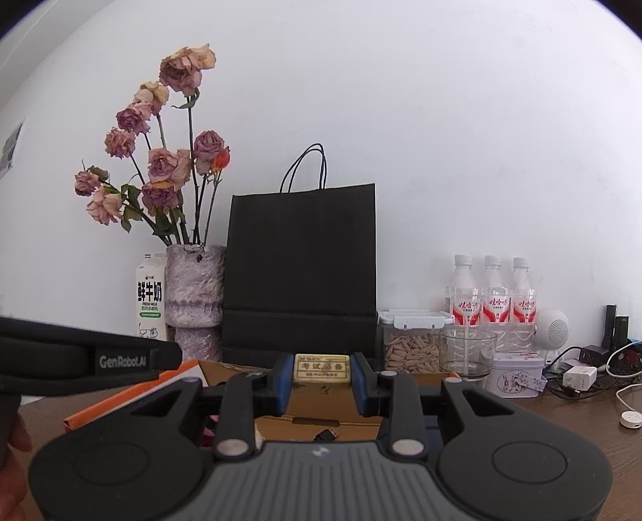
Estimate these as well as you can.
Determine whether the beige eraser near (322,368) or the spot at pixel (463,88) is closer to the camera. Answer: The beige eraser near (322,368).
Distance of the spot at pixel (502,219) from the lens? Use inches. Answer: 19.6 in.
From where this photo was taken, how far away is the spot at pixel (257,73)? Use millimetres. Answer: 579 mm.
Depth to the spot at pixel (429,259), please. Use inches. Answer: 20.8 in.
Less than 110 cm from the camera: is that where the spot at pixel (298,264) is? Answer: Yep.
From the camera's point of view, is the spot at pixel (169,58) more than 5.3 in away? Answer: Yep.
